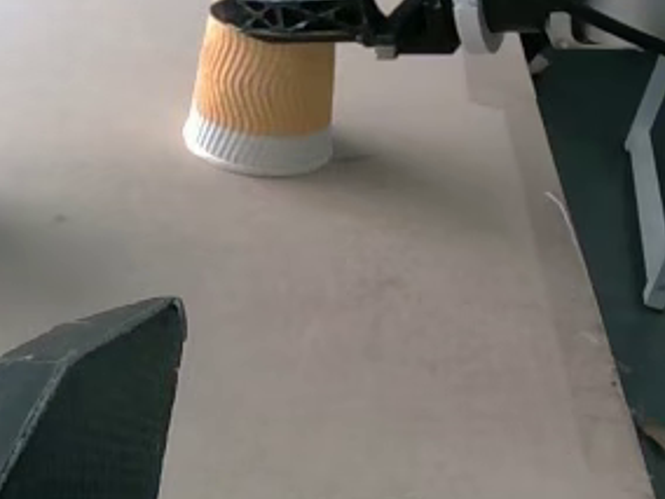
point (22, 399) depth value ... 7 cm
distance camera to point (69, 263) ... 36 cm
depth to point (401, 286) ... 37 cm
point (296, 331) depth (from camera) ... 34 cm
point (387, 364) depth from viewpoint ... 34 cm
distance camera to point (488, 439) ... 31 cm
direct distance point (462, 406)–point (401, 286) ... 7 cm
